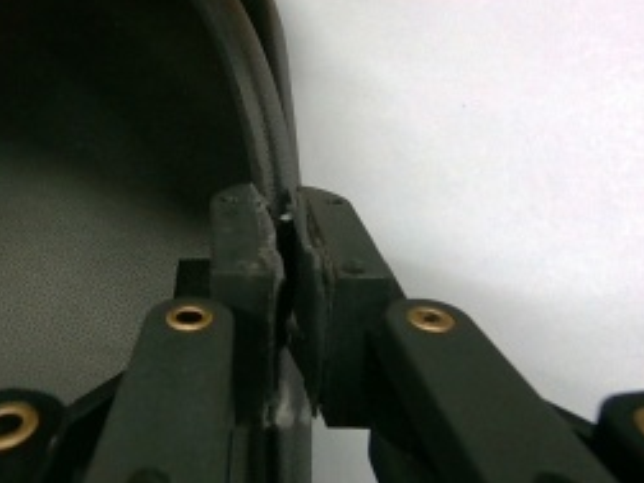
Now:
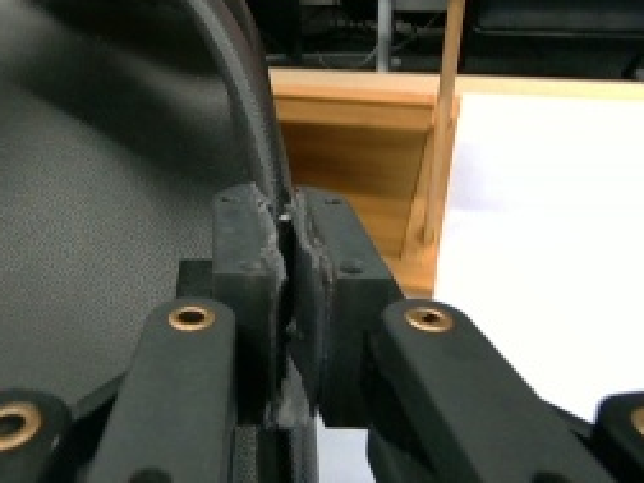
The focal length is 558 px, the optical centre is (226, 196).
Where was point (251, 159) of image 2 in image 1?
moved
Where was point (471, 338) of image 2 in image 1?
on the gripper
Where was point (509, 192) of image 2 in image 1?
out of view
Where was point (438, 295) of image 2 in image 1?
out of view
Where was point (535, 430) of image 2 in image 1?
on the gripper
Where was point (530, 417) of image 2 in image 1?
on the gripper
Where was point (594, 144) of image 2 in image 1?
out of view
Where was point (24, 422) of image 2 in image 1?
on the gripper
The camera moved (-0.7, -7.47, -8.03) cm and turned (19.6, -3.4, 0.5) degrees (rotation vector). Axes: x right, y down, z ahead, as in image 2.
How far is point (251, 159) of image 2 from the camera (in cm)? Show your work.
In image 1: it moved, so can't triangulate
Estimated depth ≈ 11.5 cm
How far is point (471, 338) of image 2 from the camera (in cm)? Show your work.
In image 1: it moves with the camera, so can't triangulate
Estimated depth ≈ 6.8 cm
